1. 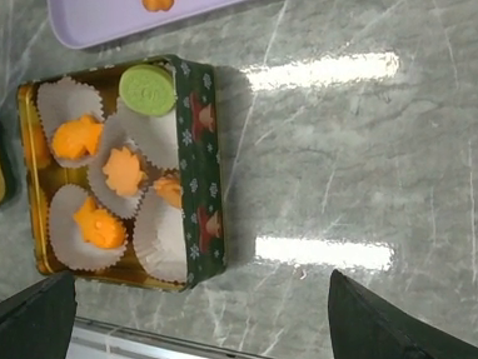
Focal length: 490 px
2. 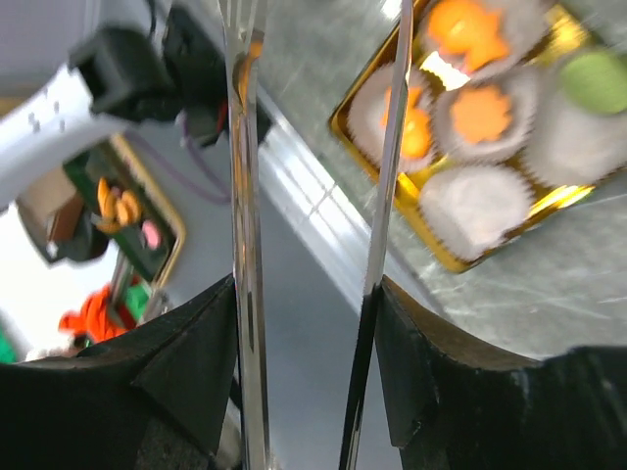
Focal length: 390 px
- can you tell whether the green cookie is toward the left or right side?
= right
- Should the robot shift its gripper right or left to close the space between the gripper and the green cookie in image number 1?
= left
